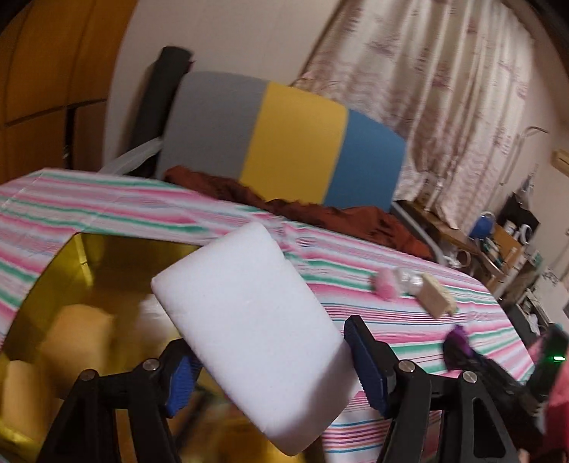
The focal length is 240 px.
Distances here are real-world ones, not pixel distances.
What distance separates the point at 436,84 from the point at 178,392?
60.67 inches

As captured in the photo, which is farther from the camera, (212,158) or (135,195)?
(212,158)

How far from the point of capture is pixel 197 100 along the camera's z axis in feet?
2.765

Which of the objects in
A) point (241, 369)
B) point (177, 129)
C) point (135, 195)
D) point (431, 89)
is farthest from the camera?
point (431, 89)

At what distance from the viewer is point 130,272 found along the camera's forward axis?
0.839 feet

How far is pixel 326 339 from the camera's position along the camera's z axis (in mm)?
93

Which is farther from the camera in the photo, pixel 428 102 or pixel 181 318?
pixel 428 102

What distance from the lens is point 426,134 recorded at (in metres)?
1.087

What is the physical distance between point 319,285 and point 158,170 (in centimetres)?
88.5

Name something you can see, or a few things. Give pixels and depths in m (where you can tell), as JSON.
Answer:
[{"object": "gold box", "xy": [42, 301]}, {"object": "white block", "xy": [248, 308], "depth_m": 0.087}]

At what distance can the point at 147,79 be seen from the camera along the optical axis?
0.913m

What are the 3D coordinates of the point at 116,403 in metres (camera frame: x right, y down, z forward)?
(-0.058, 0.057, 0.048)

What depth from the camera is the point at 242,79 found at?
2.824 ft

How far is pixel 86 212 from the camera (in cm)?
32.1

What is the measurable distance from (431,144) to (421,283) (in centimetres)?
108.1

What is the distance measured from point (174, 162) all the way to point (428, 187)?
4.606ft

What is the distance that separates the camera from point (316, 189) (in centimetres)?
103.6

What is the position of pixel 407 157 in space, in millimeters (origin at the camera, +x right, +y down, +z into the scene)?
(731, -455, 1219)
